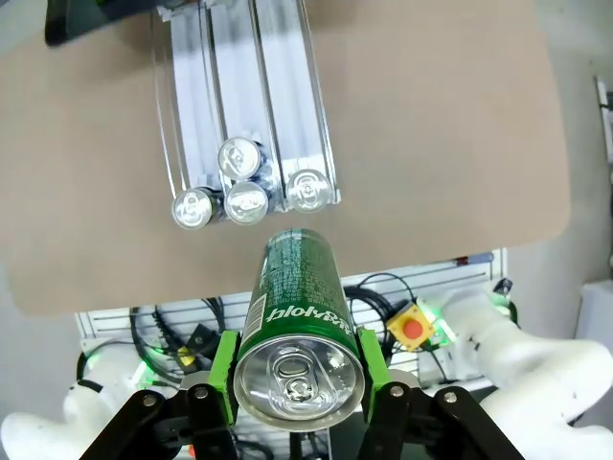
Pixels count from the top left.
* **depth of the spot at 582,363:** 369 mm
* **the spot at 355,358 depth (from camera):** 116 mm
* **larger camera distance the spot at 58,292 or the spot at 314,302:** the spot at 58,292
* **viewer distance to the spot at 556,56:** 1342 mm
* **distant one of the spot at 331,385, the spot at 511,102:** the spot at 511,102
